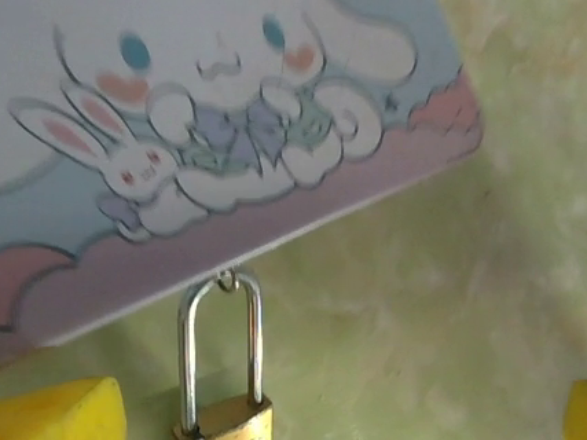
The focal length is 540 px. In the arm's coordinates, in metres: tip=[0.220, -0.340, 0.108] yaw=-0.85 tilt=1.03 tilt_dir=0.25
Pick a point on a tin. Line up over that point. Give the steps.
Tin: pixel (172, 80)
Spot straight below the gripper: (189, 380)
Error right in the picture: about -0.031 m
Error up in the picture: about 0.055 m
Picture right, in the arm's axes = (cos(yaw), sin(yaw)) = (cos(-0.85), sin(-0.85)) = (0.660, -0.751)
Picture up, in the arm's axes = (-sin(yaw), cos(yaw)) = (0.751, 0.660)
Move = error right * picture right + error up * picture up = -0.031 * (0.660, -0.751) + 0.055 * (0.751, 0.660) = (0.021, 0.060) m
Goal = tip + move = (0.220, -0.340) + (0.021, 0.060) = (0.241, -0.280) m
Distance to move = sqrt(0.021^2 + 0.060^2) = 0.064 m
Lined up before the move (within 0.02 m)? 0.064 >= 0.02, so no
